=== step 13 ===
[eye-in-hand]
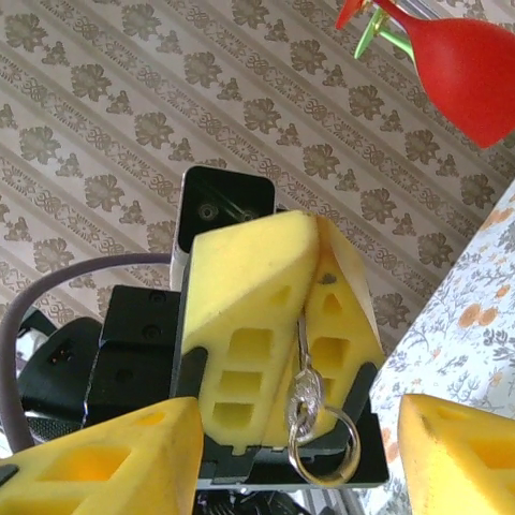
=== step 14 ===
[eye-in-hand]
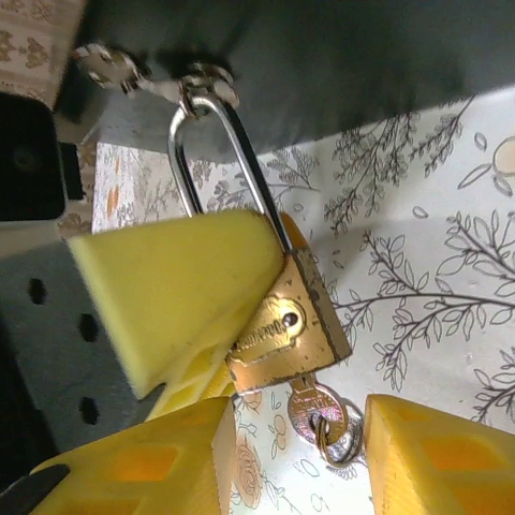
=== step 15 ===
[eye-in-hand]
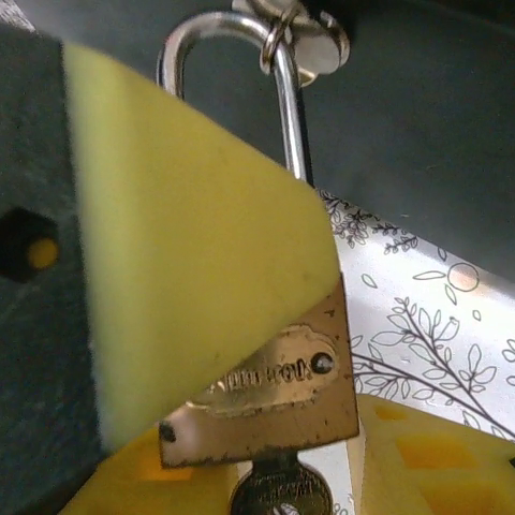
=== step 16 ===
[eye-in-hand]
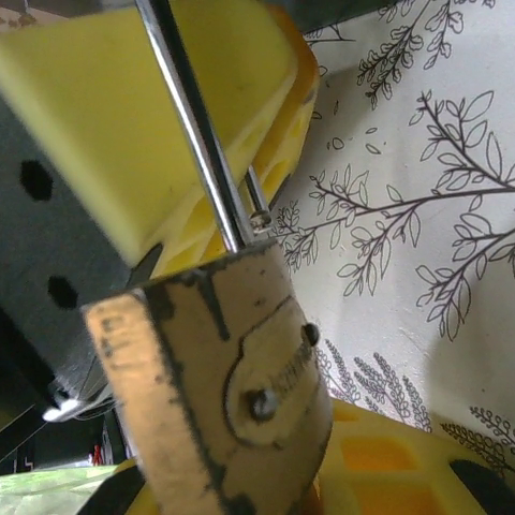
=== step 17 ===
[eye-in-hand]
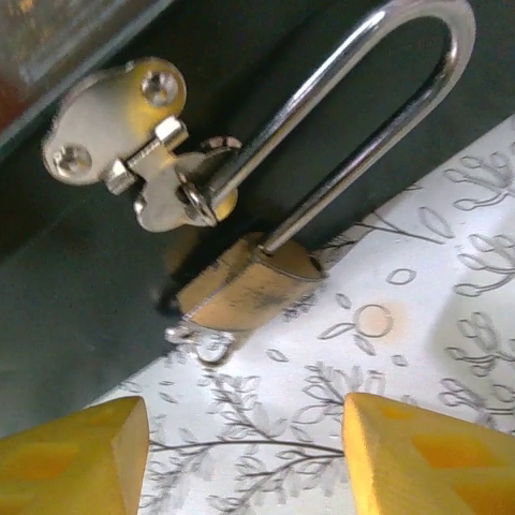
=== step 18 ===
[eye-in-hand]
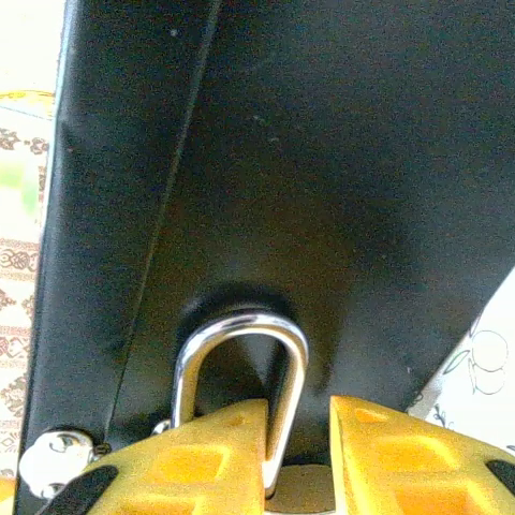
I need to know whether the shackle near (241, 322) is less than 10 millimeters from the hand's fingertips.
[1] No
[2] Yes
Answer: 1
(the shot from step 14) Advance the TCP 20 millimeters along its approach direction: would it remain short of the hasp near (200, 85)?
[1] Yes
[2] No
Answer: 1
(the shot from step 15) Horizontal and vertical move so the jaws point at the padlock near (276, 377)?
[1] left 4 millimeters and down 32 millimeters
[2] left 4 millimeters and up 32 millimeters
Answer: 2
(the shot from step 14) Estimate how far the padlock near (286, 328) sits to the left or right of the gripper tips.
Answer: Left 3 millimeters.
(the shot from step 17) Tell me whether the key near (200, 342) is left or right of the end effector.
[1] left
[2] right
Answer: 1
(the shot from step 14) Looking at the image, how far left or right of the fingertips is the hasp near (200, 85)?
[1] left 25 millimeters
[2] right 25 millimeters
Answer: 1
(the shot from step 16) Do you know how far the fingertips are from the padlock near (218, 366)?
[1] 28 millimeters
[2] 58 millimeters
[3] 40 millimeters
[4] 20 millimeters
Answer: 2
